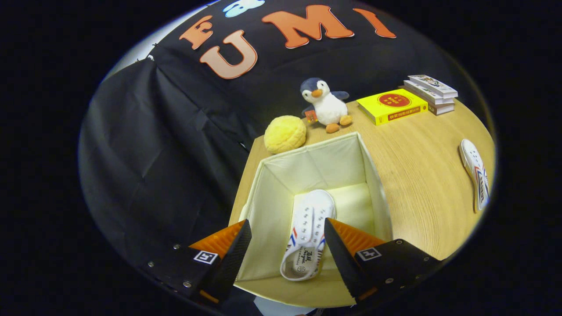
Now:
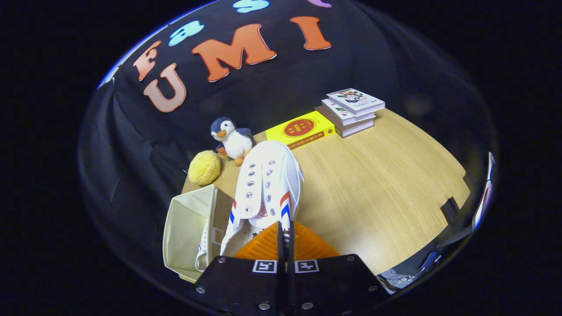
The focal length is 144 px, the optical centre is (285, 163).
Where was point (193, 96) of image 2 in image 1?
[266, 62]
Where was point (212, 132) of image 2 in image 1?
[305, 91]
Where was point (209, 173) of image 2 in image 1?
[296, 138]
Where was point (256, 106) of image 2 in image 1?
[340, 77]
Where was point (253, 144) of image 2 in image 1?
[348, 111]
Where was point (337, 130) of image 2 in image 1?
[430, 108]
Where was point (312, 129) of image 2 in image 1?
[409, 103]
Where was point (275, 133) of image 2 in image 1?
[371, 103]
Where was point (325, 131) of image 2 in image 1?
[421, 106]
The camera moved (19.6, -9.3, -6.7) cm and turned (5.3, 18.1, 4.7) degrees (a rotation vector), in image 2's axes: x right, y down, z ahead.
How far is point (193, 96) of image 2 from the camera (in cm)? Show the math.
Match in image 1: (266, 62)
Lens distortion: too large to triangulate
Estimated depth ≈ 58.4 cm
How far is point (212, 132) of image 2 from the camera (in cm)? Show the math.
Match in image 1: (305, 91)
Lens distortion: too large to triangulate
Estimated depth ≈ 49.9 cm
